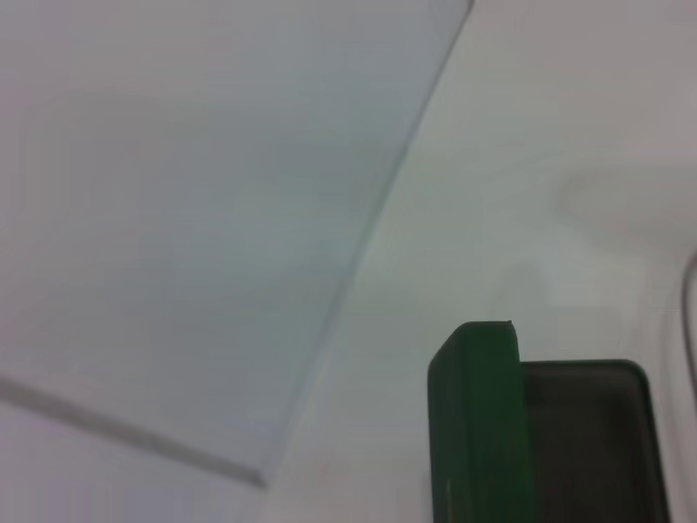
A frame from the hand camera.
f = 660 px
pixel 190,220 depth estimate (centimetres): 37.6
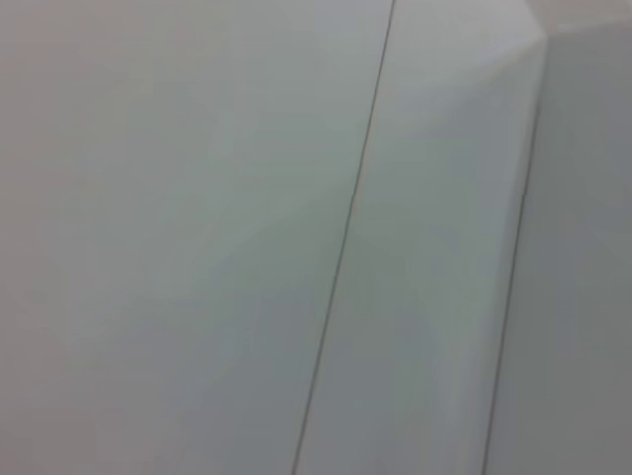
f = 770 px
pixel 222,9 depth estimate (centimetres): 62.9
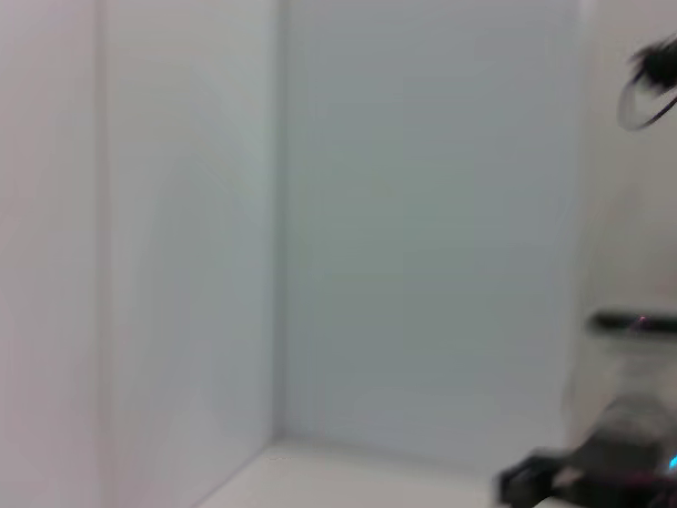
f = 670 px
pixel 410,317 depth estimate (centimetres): 96.6
